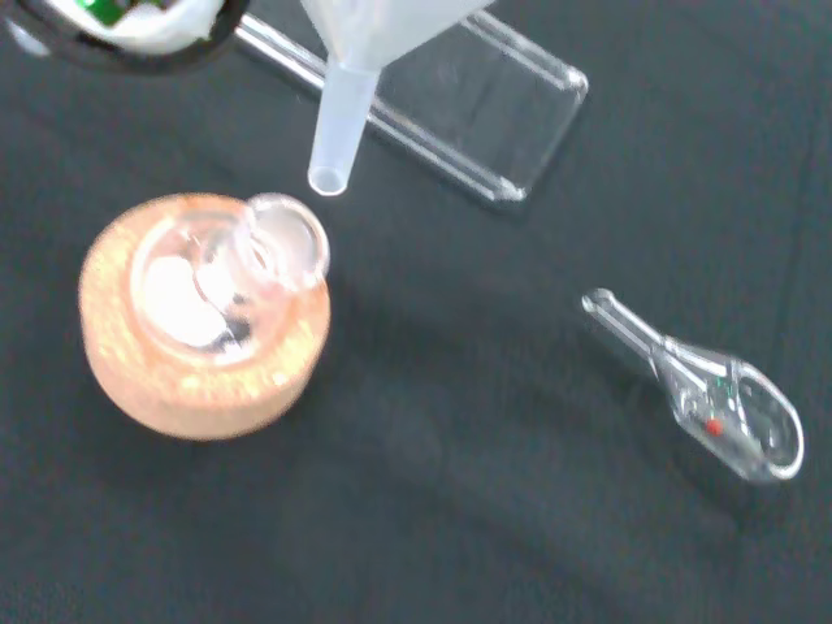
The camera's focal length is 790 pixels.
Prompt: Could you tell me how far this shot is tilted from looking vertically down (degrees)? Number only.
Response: 34

